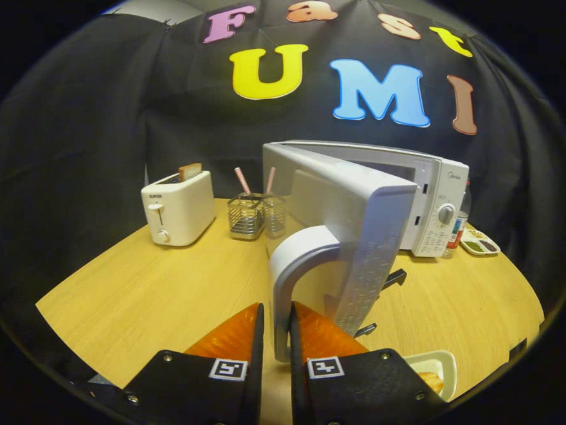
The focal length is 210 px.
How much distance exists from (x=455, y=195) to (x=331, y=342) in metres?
0.397

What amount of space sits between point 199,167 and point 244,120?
0.324 m

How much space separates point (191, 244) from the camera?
19.44 inches

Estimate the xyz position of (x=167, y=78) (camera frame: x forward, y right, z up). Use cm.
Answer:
(67.6, -52.8, 73.1)

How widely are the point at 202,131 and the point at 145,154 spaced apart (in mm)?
325

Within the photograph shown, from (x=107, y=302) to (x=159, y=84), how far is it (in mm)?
1029

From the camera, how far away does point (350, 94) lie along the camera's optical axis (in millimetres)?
608

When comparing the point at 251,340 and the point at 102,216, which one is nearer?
the point at 251,340

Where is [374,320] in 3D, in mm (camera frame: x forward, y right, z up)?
(252, 137, -180)

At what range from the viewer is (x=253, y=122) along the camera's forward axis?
730 millimetres

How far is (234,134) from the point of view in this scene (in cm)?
76.0

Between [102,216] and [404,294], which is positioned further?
[102,216]

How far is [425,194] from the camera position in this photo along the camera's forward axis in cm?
34.3

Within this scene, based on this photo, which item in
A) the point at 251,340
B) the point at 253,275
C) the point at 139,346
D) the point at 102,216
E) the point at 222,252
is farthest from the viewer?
the point at 102,216

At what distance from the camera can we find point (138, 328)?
22.3cm

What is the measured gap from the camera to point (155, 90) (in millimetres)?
698

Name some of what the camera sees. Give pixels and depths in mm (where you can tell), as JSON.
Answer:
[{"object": "bottle", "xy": [458, 230]}, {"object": "wooden table", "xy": [154, 291], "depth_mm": 316}, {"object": "white microwave", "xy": [438, 201], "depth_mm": 323}, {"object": "white toaster", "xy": [179, 207], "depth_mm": 433}]

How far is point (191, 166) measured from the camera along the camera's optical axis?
50.9cm
